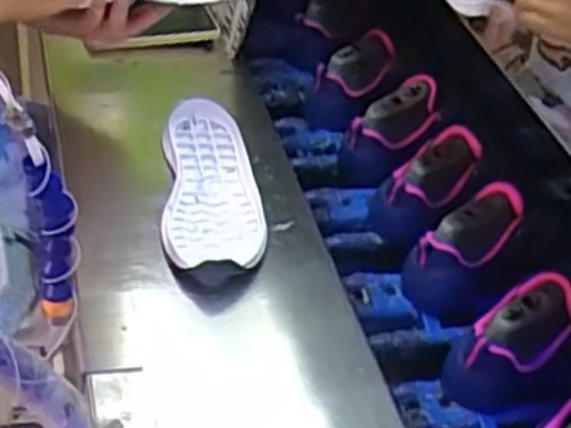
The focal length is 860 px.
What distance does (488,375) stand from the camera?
739 millimetres

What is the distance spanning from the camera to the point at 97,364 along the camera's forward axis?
684 millimetres

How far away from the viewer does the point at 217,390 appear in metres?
0.680

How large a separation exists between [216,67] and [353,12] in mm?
196

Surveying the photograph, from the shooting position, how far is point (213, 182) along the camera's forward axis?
0.900 meters

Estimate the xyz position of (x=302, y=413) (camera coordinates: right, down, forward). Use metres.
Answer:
(0.014, 0.159, 0.673)

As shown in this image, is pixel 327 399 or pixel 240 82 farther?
pixel 240 82

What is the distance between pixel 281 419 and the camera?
26.25 inches

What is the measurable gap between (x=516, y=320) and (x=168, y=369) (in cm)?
29.3

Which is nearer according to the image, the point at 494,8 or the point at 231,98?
the point at 494,8

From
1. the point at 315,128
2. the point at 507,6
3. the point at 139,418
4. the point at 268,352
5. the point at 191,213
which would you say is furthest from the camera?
the point at 315,128

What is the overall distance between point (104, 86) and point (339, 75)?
61.1 cm

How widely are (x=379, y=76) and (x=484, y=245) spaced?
34.7 cm

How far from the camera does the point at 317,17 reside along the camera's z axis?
1.171 meters

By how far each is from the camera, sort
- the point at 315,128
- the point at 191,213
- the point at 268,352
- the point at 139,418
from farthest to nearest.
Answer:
the point at 315,128
the point at 191,213
the point at 268,352
the point at 139,418

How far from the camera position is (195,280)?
0.782 meters

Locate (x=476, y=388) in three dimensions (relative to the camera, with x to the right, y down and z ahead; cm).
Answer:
(16.6, 15.2, 74.8)

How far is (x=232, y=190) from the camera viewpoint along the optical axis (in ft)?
2.929

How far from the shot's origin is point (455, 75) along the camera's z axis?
3.834ft

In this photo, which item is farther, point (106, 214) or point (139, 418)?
point (106, 214)

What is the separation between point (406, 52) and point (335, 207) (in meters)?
0.265

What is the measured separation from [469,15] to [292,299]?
1.349 ft

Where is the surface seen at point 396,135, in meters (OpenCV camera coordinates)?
(0.128, -0.089, 1.022)
